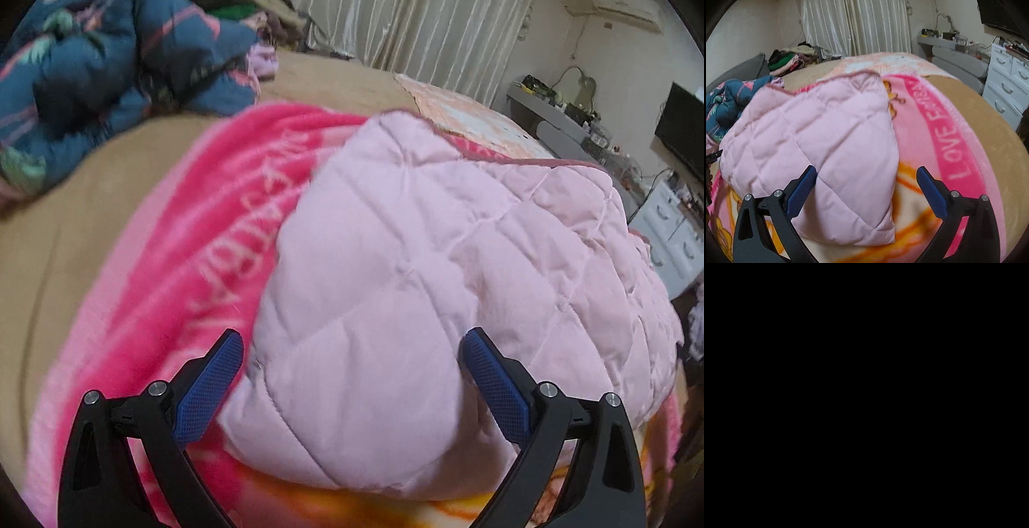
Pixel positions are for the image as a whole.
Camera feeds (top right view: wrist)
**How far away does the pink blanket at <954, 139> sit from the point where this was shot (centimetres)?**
About 20.5 centimetres from the camera.

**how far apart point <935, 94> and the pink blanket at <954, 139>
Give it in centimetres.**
I get 19.4 centimetres.

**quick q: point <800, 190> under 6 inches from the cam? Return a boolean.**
true

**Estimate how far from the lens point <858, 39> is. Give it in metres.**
Estimated at 1.883 metres.

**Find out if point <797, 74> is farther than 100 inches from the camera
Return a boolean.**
false

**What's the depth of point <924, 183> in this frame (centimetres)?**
Looks like 9.7 centimetres.

